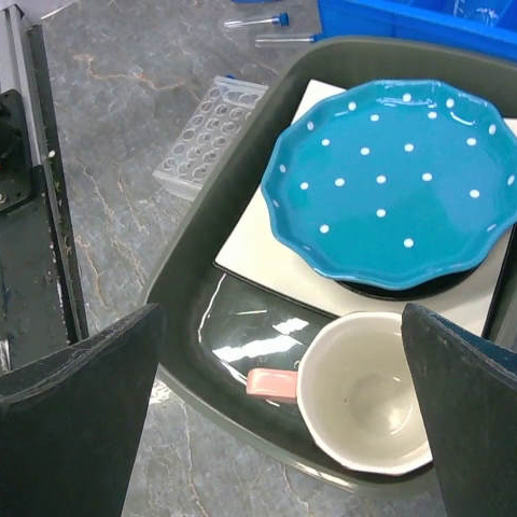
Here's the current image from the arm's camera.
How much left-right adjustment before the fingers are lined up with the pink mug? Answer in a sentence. My estimate is 0.06 meters right.
